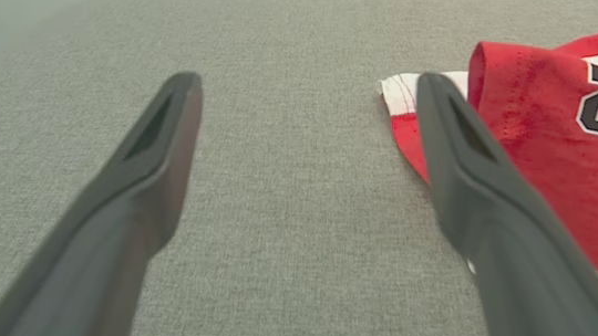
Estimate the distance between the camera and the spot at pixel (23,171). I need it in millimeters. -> 308
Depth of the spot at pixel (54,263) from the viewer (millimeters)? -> 69
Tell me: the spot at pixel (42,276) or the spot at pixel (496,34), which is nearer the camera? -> spot at pixel (42,276)
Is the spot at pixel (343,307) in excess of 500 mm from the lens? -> No.
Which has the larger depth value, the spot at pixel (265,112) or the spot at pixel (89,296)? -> spot at pixel (265,112)
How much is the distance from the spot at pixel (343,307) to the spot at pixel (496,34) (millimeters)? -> 259
